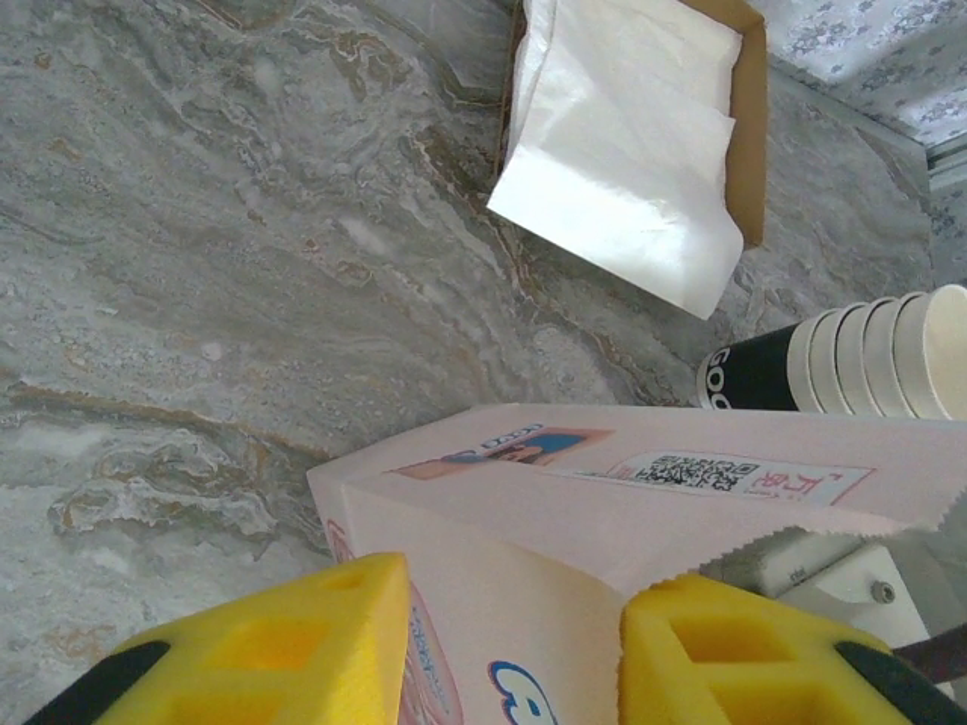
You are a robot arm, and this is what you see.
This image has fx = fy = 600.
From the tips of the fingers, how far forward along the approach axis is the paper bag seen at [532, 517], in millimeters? 23 millimeters
